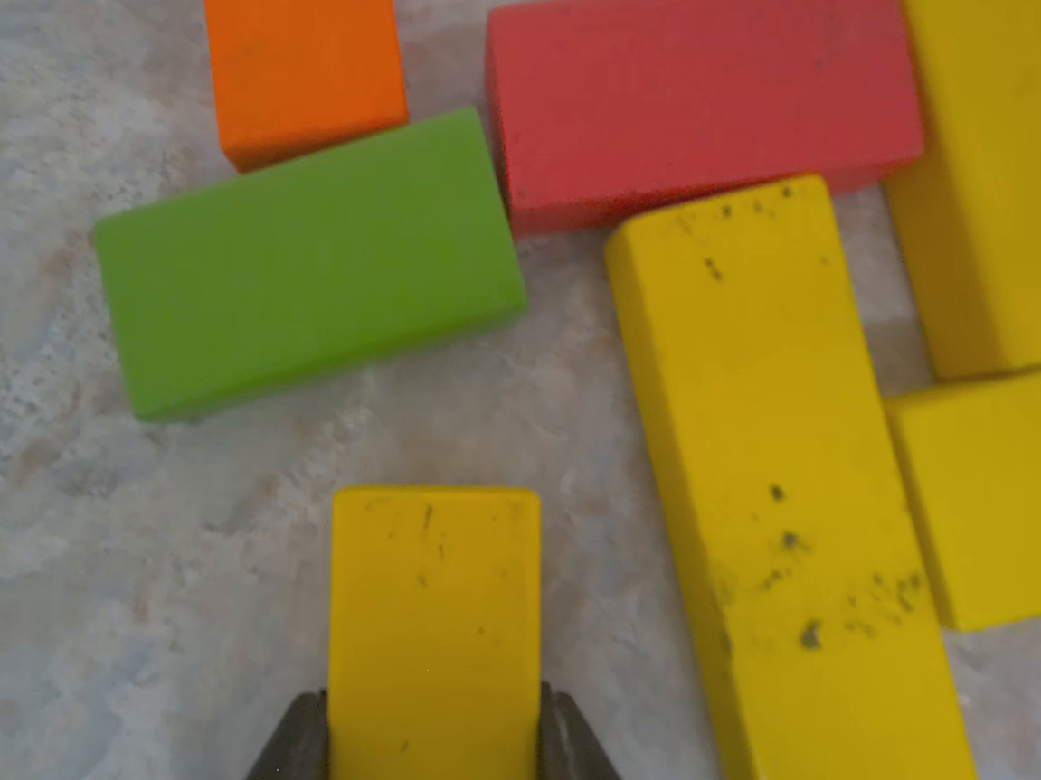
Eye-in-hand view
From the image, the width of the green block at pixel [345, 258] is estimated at 3 centimeters.
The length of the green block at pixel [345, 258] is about 6 centimeters.
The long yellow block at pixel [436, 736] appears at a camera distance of 8 centimeters.
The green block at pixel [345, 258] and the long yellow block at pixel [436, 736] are 6 centimeters apart.
